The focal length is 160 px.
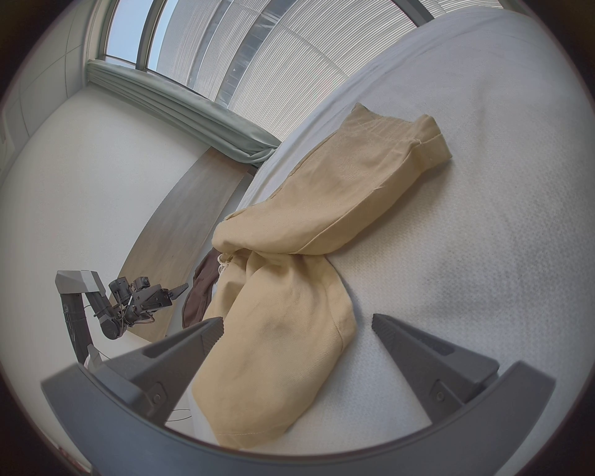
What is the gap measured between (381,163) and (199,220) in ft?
3.698

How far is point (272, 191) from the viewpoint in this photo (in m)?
0.424

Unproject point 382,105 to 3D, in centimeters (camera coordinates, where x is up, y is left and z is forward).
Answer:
(18.4, -11.9, 16.5)

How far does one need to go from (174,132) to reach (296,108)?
40.99 inches

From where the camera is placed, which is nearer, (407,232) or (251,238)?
(407,232)

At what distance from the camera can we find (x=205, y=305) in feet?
1.321

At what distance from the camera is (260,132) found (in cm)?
108.9

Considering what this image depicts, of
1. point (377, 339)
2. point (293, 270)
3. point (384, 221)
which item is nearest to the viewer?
point (377, 339)

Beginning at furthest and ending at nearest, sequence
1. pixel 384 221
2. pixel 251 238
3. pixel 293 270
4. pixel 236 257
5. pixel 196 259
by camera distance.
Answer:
pixel 196 259, pixel 236 257, pixel 251 238, pixel 293 270, pixel 384 221

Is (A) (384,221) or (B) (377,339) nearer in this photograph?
(B) (377,339)

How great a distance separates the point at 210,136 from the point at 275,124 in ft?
1.702

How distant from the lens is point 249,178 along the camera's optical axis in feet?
4.262

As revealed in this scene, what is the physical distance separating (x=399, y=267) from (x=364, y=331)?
0.125 ft

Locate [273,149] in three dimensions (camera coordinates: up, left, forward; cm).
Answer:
(71.4, 19.0, 117.4)

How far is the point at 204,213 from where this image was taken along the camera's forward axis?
100.1cm

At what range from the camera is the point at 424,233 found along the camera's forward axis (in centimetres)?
7.0

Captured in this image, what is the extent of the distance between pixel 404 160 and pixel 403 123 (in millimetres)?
80

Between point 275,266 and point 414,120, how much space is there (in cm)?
18.8

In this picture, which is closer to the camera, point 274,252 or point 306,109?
point 274,252

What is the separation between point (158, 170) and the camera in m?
0.889

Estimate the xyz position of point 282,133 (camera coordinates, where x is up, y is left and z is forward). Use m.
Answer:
(0.850, 0.119, 1.152)

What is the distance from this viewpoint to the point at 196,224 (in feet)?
3.119

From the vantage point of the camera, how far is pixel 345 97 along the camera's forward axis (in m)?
0.353
